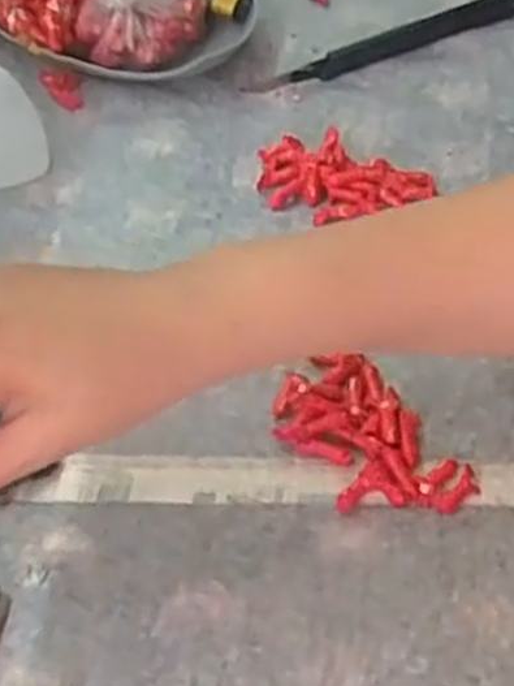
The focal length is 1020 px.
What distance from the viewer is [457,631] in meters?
0.373

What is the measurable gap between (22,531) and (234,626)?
96 mm

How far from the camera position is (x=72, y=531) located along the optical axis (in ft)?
1.381

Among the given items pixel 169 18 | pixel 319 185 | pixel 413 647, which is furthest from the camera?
pixel 169 18

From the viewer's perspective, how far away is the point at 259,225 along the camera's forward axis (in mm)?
501

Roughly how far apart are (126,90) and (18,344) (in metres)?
0.283

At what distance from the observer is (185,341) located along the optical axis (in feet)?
1.069

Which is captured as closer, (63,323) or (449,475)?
(63,323)

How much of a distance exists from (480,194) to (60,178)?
0.841ft

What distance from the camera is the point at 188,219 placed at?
50.4 centimetres

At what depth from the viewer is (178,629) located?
15.36 inches

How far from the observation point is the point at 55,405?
32.1 centimetres

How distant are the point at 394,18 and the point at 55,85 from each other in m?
0.195

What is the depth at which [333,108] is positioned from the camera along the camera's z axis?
1.757ft

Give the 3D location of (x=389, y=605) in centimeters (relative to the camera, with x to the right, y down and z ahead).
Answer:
(4.9, 9.6, 38.4)

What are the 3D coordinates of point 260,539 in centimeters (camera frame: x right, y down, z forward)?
(0.2, 7.6, 40.8)

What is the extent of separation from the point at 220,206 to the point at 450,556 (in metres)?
0.210

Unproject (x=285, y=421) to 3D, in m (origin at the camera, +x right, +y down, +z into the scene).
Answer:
(0.012, 0.032, 0.428)

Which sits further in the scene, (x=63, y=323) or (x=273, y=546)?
(x=273, y=546)

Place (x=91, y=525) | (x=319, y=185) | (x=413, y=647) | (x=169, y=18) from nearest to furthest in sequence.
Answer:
(x=413, y=647) → (x=91, y=525) → (x=319, y=185) → (x=169, y=18)

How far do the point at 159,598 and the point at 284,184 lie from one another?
21.0cm

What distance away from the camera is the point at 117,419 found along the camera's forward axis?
0.330 m
